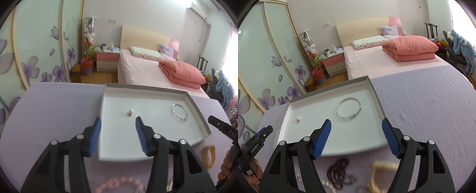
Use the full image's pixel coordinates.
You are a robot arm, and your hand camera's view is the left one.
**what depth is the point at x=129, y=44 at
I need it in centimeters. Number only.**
173.3

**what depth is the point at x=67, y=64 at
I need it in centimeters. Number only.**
128.6

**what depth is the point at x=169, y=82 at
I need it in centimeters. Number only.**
102.7

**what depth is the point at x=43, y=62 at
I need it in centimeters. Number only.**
68.6

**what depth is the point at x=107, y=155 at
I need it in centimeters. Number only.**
14.8

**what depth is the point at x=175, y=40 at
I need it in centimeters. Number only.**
161.0

